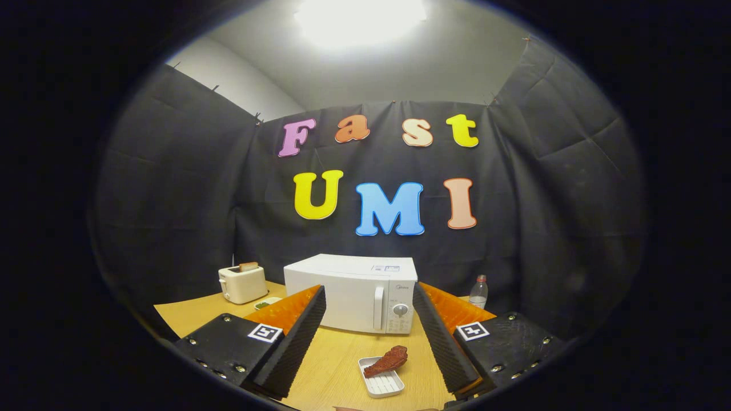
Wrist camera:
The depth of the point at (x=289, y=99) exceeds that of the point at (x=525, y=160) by 130.0 cm.
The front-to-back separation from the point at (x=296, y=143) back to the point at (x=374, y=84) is 79.0 cm.
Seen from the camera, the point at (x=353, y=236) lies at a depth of 92.0 cm.
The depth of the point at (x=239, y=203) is 102.0 cm.
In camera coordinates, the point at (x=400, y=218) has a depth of 89.8 cm.
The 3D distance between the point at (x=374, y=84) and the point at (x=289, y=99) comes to 122.6 cm.
